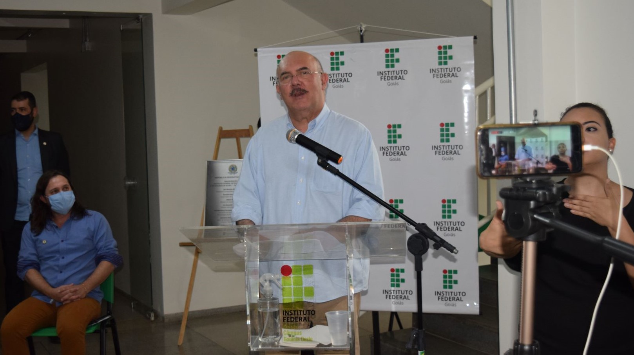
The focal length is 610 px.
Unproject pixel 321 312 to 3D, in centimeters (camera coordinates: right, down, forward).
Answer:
(1, 44, 199)

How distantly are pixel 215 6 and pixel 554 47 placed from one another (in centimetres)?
368

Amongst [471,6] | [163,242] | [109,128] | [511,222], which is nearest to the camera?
[511,222]

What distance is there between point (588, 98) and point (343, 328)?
1.67 m

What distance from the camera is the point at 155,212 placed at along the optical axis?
18.4ft

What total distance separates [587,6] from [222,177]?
295cm

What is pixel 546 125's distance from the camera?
3.59 feet

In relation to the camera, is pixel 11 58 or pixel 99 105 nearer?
pixel 99 105

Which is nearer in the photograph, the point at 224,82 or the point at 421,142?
the point at 421,142

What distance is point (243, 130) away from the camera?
5168 mm

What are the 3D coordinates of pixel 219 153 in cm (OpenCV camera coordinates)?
(-92, -23, 574)

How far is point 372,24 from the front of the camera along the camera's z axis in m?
5.46

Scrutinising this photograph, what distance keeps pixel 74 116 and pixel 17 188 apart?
10.0 feet

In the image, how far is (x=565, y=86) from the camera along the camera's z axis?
280 centimetres

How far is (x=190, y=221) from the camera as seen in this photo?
222 inches

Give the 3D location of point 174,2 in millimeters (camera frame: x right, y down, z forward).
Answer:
(-1230, -1512, 5242)

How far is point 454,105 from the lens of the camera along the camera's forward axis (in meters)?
3.63

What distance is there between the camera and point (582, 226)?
1.88m

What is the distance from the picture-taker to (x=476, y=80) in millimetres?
5133

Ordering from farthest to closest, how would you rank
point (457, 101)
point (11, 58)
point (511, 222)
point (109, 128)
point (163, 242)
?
point (11, 58)
point (109, 128)
point (163, 242)
point (457, 101)
point (511, 222)

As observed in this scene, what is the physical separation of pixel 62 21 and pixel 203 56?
7.95 ft

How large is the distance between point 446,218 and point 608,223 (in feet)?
6.99

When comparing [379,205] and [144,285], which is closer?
[379,205]
